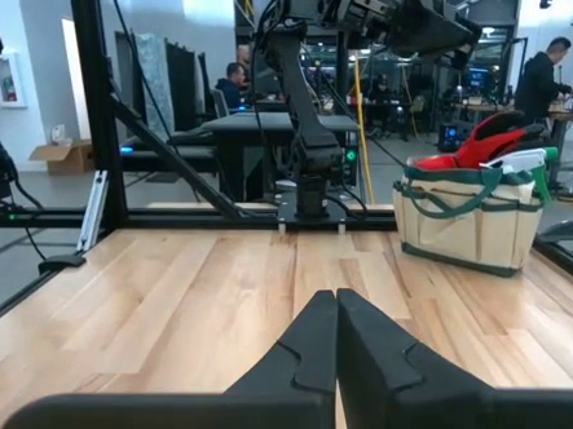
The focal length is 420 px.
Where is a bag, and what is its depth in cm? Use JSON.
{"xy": [470, 211], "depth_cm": 56.0}
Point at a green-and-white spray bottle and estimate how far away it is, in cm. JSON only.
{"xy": [527, 160], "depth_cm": 55.4}
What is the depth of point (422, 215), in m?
0.609
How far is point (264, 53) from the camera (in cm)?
77.4
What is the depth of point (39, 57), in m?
5.096
